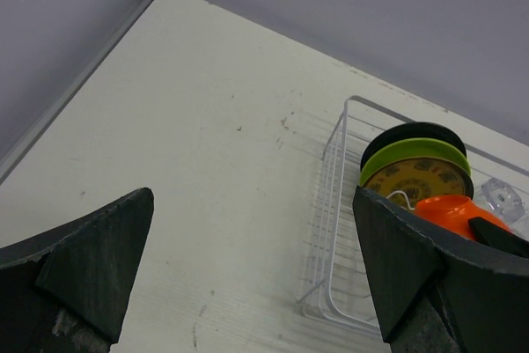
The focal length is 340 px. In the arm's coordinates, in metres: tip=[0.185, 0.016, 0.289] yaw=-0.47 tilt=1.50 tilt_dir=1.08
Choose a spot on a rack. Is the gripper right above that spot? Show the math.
Rack: pixel (340, 285)
Where the gripper would land: (173, 332)
Gap right in the picture ≈ 0.204 m
Gap up in the picture ≈ 0.067 m
Picture right, in the arm's axes = (cos(yaw), sin(yaw)) = (cos(-0.47), sin(-0.47)) = (0.892, -0.453)
Picture up, in the arm's axes = (-sin(yaw), cos(yaw)) = (0.453, 0.892)
Move = gap right · picture right + gap up · picture up = 0.204 · (0.892, -0.453) + 0.067 · (0.453, 0.892) = (0.212, -0.033) m
Target = tip + move = (0.185, 0.016) + (0.212, -0.033) = (0.397, -0.017) m
Distance to move = √(0.212² + (-0.033)²) = 0.215 m
Lined up (within 0.02 m)? 0.215 ≥ 0.02, so no
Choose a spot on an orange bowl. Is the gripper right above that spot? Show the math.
Orange bowl: pixel (450, 211)
Where the gripper would land: (173, 332)
Gap right in the picture ≈ 0.202 m
Gap up in the picture ≈ 0.072 m
Picture right, in the arm's axes = (cos(yaw), sin(yaw)) = (cos(-0.47), sin(-0.47)) = (0.892, -0.453)
Picture up, in the arm's axes = (-sin(yaw), cos(yaw)) = (0.453, 0.892)
Move = gap right · picture right + gap up · picture up = 0.202 · (0.892, -0.453) + 0.072 · (0.453, 0.892) = (0.213, -0.027) m
Target = tip + move = (0.185, 0.016) + (0.213, -0.027) = (0.398, -0.011) m
Distance to move = √(0.213² + (-0.027)²) = 0.215 m
Lined up (within 0.02 m)? 0.215 ≥ 0.02, so no
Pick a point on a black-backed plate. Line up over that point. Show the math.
Black-backed plate: pixel (416, 129)
Where the gripper would land: (173, 332)
Gap right in the picture ≈ 0.272 m
Gap up in the picture ≈ 0.242 m
Picture right, in the arm's axes = (cos(yaw), sin(yaw)) = (cos(-0.47), sin(-0.47)) = (0.892, -0.453)
Picture up, in the arm's axes = (-sin(yaw), cos(yaw)) = (0.453, 0.892)
Move = gap right · picture right + gap up · picture up = 0.272 · (0.892, -0.453) + 0.242 · (0.453, 0.892) = (0.352, 0.093) m
Target = tip + move = (0.185, 0.016) + (0.352, 0.093) = (0.537, 0.109) m
Distance to move = √(0.352² + 0.093²) = 0.364 m
Already lined up (within 0.02 m)? 0.364 ≥ 0.02, so no
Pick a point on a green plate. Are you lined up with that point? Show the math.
Green plate: pixel (415, 147)
Where the gripper would land: (173, 332)
Gap right in the picture ≈ 0.262 m
Gap up in the picture ≈ 0.211 m
Picture right, in the arm's axes = (cos(yaw), sin(yaw)) = (cos(-0.47), sin(-0.47)) = (0.892, -0.453)
Picture up, in the arm's axes = (-sin(yaw), cos(yaw)) = (0.453, 0.892)
Move = gap right · picture right + gap up · picture up = 0.262 · (0.892, -0.453) + 0.211 · (0.453, 0.892) = (0.329, 0.070) m
Target = tip + move = (0.185, 0.016) + (0.329, 0.070) = (0.514, 0.086) m
Distance to move = √(0.329² + 0.070²) = 0.336 m
Lined up (within 0.02 m)? 0.336 ≥ 0.02, so no
